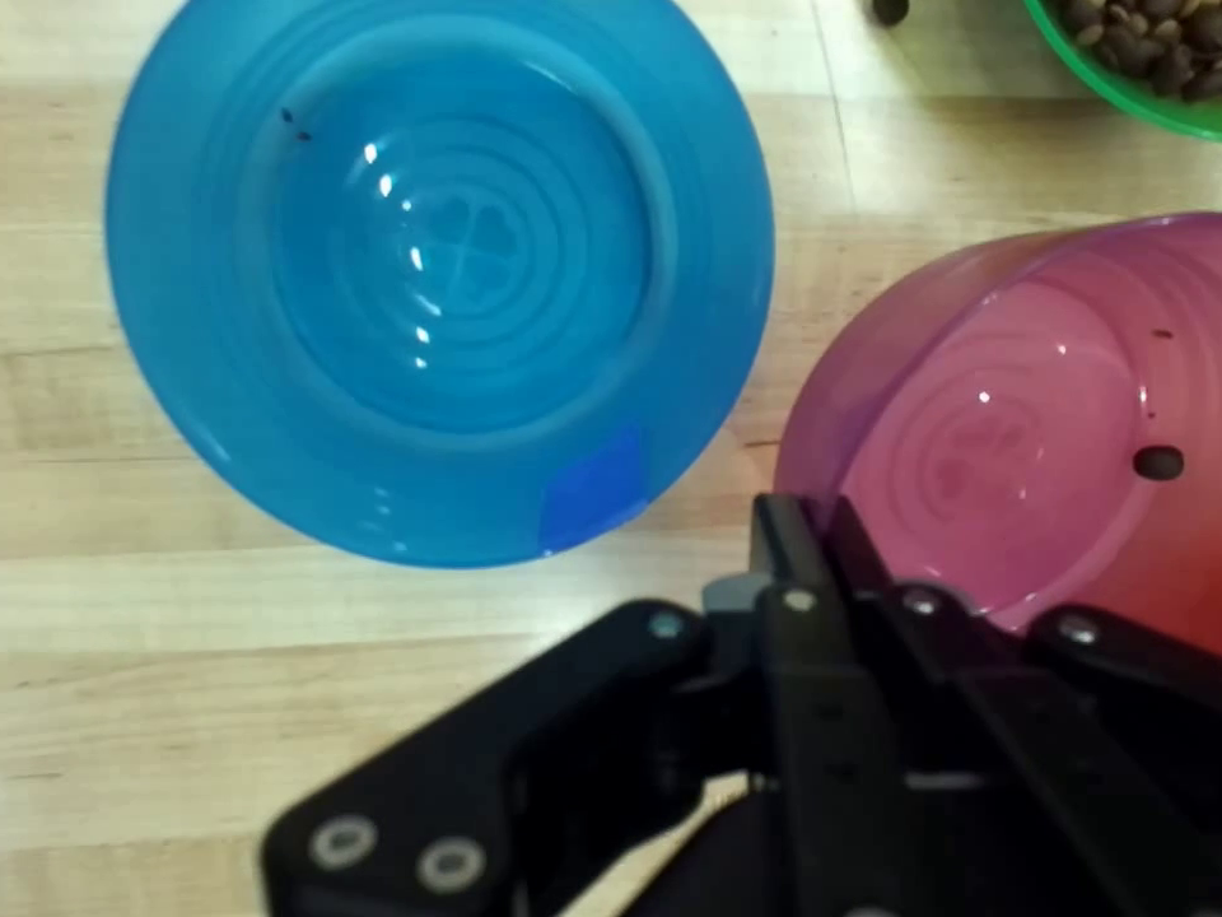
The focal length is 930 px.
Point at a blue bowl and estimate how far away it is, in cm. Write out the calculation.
Pixel: (443, 220)
Opposite edges: (112, 283), (770, 283)
Size in the image = 770 - 112 = 658 px
True size: about 14.3 cm
Depth = focal length * true size / size in the image = 930 * 14.3 / 658 = 20.2 cm
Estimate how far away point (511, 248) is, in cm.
21.5
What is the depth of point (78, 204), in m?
0.203
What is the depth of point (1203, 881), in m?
0.072
